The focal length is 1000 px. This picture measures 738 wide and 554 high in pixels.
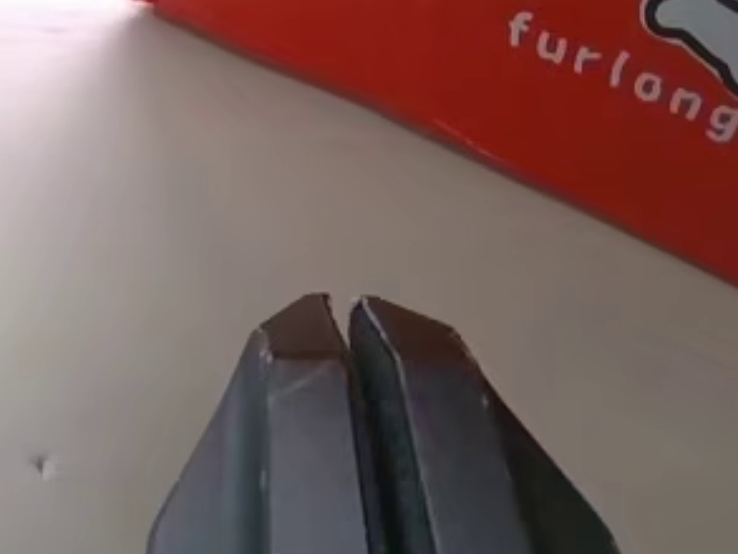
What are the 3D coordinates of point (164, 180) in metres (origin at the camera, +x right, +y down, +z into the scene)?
(-0.034, -0.016, 0.163)

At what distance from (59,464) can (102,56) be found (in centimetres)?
9.1

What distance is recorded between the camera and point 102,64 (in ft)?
0.599

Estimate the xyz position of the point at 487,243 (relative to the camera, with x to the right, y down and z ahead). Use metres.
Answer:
(0.018, -0.005, 0.160)

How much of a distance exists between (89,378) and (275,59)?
0.079 metres

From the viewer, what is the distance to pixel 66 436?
124 millimetres

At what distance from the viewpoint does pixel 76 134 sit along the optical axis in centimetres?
16.9

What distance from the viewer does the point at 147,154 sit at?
0.167 metres

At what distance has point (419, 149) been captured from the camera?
6.82 inches

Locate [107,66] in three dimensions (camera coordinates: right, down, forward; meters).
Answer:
(-0.049, -0.039, 0.182)

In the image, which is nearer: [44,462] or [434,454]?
[434,454]

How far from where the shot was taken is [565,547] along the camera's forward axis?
0.067m

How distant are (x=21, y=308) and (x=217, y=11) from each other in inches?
2.94

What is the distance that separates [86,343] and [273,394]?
0.235 feet

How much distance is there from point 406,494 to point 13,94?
0.135 metres

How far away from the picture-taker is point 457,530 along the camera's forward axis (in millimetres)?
64

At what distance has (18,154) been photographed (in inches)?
6.43

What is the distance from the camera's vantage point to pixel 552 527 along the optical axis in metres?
0.068

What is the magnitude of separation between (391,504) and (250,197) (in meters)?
0.101
